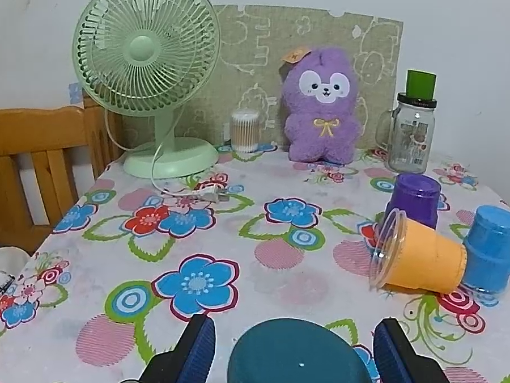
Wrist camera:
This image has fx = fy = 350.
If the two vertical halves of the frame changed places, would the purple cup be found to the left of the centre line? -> Yes.
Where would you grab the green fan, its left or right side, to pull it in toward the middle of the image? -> Right.
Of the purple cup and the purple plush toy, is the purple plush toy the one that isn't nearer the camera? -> Yes.
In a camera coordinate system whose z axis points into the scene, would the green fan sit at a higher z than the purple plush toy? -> No.
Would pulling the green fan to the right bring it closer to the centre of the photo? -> Yes.
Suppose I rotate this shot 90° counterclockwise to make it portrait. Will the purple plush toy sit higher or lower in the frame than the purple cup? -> Lower.
